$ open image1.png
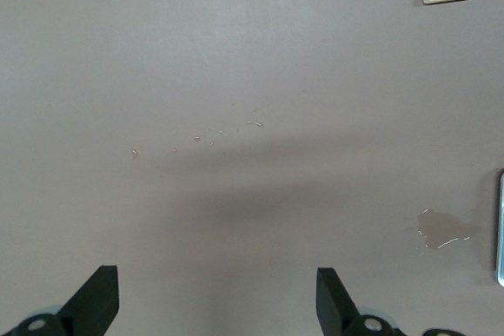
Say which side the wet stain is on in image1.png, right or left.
right
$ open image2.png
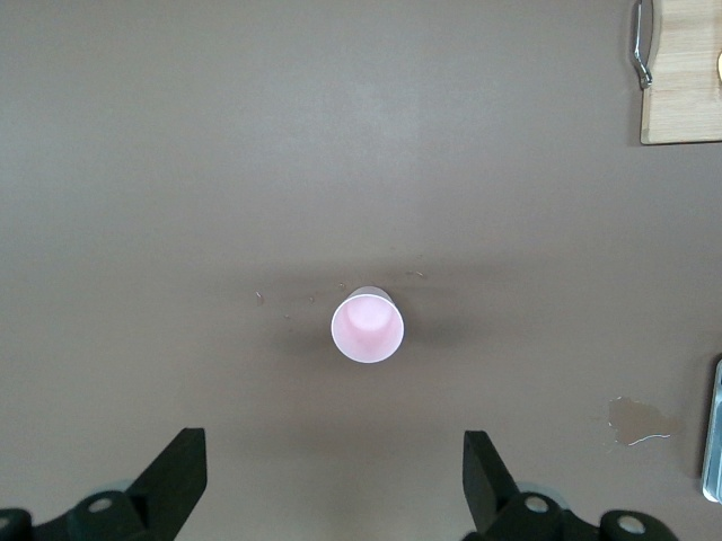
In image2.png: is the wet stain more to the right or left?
right
